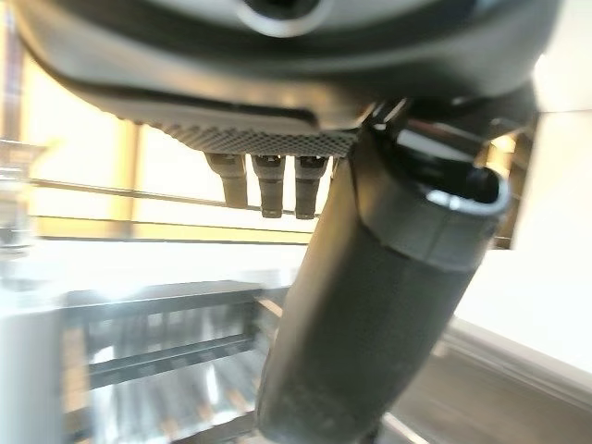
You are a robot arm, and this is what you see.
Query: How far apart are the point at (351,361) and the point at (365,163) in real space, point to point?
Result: 0.044 m
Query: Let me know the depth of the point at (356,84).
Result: 0.047 m
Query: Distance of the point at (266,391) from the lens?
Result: 0.082 m
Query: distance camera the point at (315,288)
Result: 0.063 m
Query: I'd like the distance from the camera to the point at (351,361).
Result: 0.065 m
